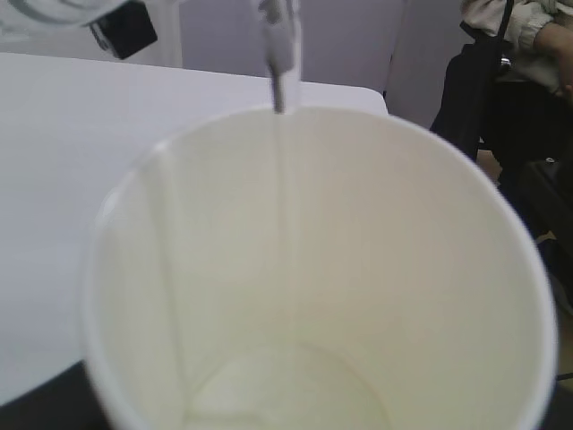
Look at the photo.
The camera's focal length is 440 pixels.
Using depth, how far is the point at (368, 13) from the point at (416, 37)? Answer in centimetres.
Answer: Approximately 19.5 centimetres.
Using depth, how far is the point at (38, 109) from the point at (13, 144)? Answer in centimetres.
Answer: Approximately 7.2 centimetres.
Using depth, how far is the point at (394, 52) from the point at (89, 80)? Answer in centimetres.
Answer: Approximately 136.2 centimetres.
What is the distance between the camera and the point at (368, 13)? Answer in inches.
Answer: Approximately 61.1 inches.
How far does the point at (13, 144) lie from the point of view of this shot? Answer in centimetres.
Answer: Approximately 40.2 centimetres.
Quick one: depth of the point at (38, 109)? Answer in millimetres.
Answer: Approximately 459 millimetres.
